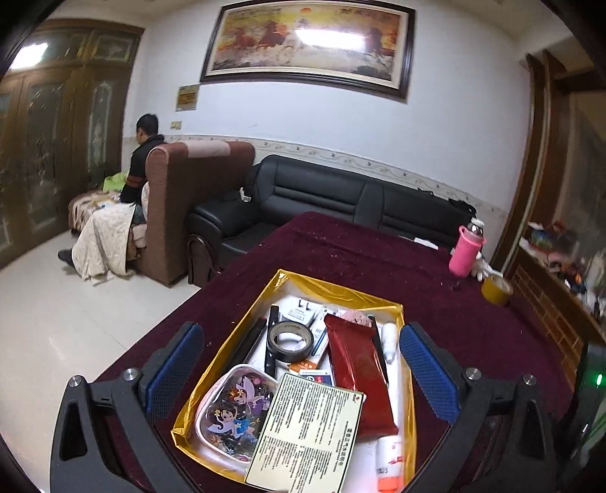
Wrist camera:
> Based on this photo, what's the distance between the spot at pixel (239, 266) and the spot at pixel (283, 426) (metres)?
Approx. 0.350 metres.
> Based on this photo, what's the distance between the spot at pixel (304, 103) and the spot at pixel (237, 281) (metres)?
Approx. 1.759 metres.
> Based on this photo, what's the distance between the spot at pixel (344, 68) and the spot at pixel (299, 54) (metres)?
Approx. 0.405 metres.
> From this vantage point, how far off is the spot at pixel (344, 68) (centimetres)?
Approx. 139.1 centimetres.
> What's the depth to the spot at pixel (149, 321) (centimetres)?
Approx. 111.3 centimetres.
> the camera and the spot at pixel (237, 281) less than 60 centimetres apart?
Yes.
